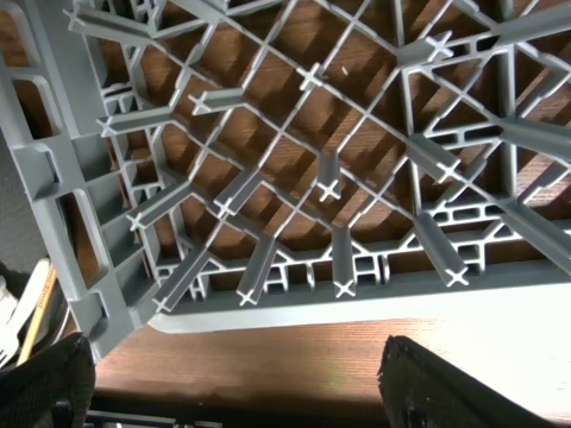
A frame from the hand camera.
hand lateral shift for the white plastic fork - left by 254 mm
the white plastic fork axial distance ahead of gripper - 237 mm
